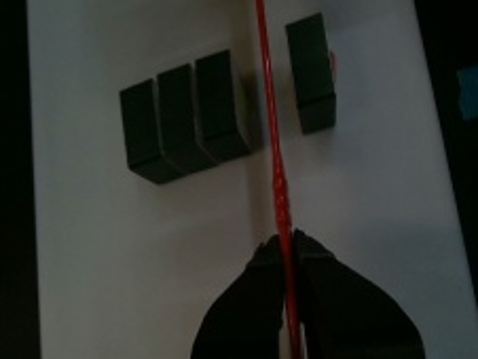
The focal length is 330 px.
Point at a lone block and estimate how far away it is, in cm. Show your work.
Location: (309, 74)
Opposite edges: (294, 76), (330, 71)
Apparent size = √((330 - 294)² + (76 - 71)²) = 36 px
Physical size ≈ 1.8 cm
Distance = focal length × physical size / apparent size = 330 × 1.8 / 36 = 16.5 cm
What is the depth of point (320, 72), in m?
0.166
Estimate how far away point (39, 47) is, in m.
0.255
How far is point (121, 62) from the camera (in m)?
0.239
